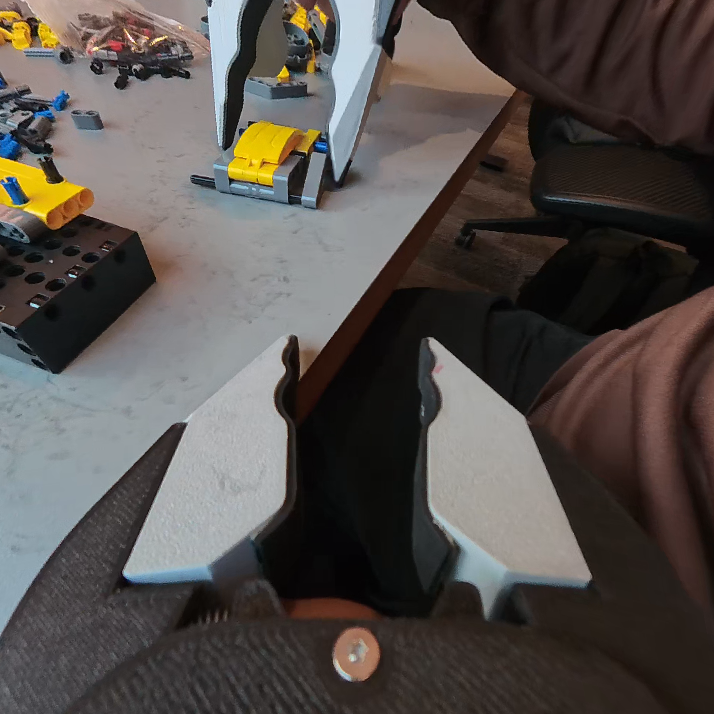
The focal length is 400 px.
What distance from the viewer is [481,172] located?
1.67 metres

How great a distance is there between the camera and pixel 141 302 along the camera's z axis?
0.549 ft

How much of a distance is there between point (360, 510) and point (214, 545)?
15.2cm

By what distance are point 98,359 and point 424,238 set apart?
189 mm

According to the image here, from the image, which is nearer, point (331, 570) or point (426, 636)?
point (426, 636)

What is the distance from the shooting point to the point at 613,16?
0.25 meters

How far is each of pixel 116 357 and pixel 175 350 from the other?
21 millimetres

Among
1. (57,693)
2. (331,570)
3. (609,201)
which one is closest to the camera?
(57,693)

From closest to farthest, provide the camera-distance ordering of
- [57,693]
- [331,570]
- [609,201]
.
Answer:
[57,693]
[331,570]
[609,201]

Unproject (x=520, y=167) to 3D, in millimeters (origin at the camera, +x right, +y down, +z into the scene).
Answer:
(698, -801, 1730)

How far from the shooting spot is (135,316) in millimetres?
162

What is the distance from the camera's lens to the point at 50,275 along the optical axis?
0.14 m

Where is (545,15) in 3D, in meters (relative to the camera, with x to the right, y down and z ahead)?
(0.119, -0.214, 0.260)

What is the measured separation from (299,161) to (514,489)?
205 mm

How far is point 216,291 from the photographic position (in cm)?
17.5

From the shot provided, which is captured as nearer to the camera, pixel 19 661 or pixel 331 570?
pixel 19 661

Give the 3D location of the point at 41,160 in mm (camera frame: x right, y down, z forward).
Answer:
(-118, -73, 153)

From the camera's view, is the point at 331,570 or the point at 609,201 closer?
the point at 331,570

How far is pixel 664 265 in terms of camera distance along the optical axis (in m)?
0.63

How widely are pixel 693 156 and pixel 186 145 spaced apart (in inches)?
13.61

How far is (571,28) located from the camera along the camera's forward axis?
26.3cm

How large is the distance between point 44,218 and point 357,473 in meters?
0.17

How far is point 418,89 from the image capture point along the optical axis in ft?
1.13
